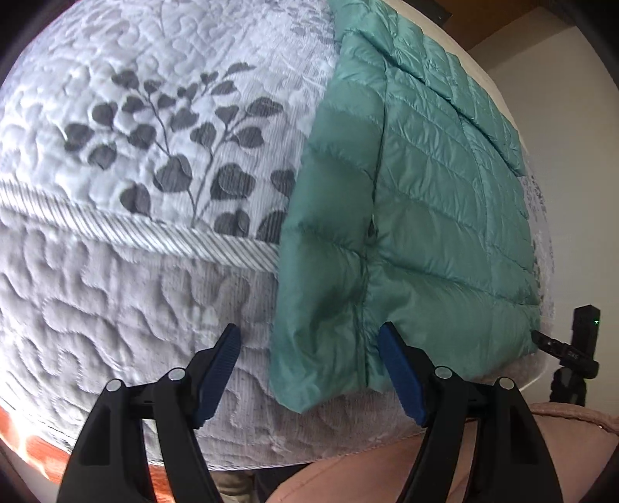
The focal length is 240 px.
Tell me the distance from the viewpoint to the surface at x=236, y=249. Roughly is fine.
=> 13 centimetres, roughly.
Looking at this photo, is the surface at x=152, y=284 or the teal quilted puffer jacket near x=425, y=201 farther from where the picture was taken?
=> The teal quilted puffer jacket near x=425, y=201 is the farther one.
what depth is the mattress side panel near x=115, y=309 at
Roughly is fine.
=> Depth: 10 centimetres.
ok so the surface at x=252, y=168 and the surface at x=166, y=189, which one is further away from the camera in this shot
=> the surface at x=252, y=168
Work out which of the surface at x=194, y=366 and the surface at x=366, y=397 is closer to the camera.
=> the surface at x=194, y=366
How far would I have to move to get from the teal quilted puffer jacket near x=425, y=201 to the mattress side panel near x=115, y=309 in a straight line? Roughly is fine.
=> About 22 centimetres apart.
Where along the depth axis is the surface at x=340, y=143, counting from the camera? Roughly is fine.
=> Around 14 centimetres.
Please estimate how far the surface at x=366, y=397 lies from the surface at x=236, y=249. Roughly is fine.
=> Best guess: 13 centimetres.
